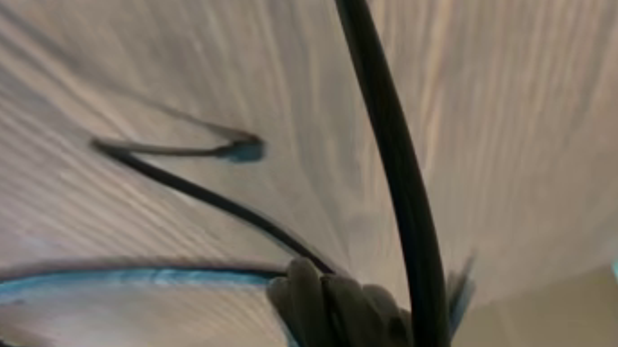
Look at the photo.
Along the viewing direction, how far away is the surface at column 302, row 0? Its depth is about 251 millimetres.
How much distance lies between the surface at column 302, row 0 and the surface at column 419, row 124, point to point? That's roughly 140 millimetres.
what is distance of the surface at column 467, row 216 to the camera Its depth is about 535 millimetres.
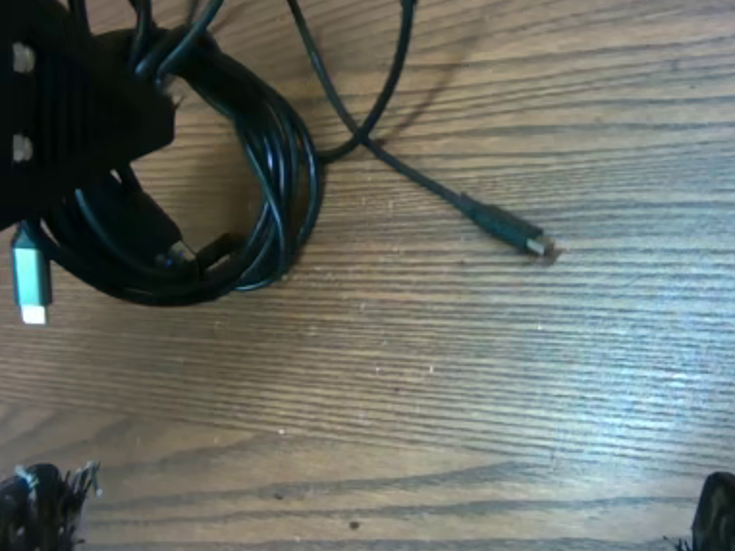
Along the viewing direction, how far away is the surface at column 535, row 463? Its depth is about 208 millimetres.
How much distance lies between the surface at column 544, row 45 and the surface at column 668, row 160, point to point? That's roughly 69 millimetres.
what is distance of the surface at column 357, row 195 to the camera Its depth is about 265 millimetres.
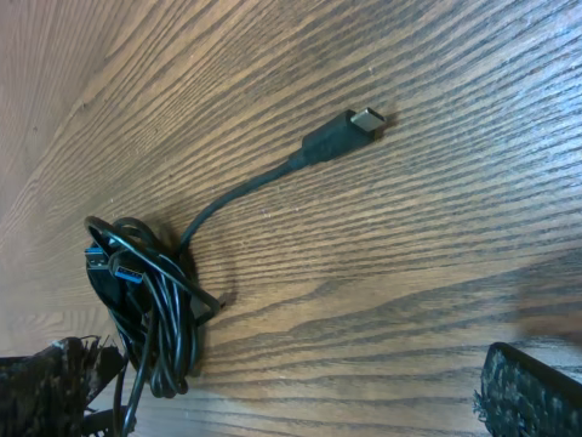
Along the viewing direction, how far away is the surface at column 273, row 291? Its depth is about 178 millimetres.
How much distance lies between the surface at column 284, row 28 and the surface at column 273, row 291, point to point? That's roughly 109 millimetres.
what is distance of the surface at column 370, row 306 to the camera Its depth is about 141 millimetres.
